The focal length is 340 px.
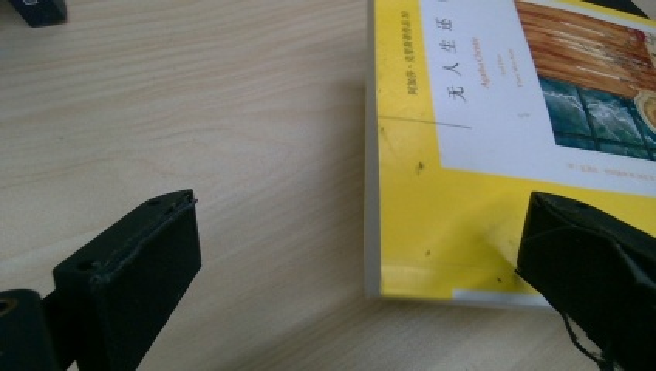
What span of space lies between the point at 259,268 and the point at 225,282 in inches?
0.54

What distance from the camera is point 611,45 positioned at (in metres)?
0.158

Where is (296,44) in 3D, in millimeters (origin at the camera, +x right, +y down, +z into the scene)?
(-18, -81, 191)

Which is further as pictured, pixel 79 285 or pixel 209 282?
pixel 209 282

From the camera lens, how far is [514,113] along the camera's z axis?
0.391 ft

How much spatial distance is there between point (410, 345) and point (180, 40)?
0.596 ft

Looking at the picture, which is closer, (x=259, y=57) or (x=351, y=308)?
(x=351, y=308)

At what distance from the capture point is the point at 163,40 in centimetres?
17.1

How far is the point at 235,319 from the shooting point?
0.123m

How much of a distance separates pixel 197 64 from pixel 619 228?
176 mm

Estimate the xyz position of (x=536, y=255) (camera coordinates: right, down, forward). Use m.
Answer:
(0.053, 0.018, 0.084)

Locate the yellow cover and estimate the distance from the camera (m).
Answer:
[466, 192], 0.107 m

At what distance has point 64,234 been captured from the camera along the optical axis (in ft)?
0.402

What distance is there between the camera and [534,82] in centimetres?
13.8

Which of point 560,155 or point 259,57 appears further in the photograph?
point 259,57

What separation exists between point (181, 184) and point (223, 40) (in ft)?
0.286

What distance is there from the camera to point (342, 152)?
16.6cm

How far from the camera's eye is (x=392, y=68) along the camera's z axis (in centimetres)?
12.1
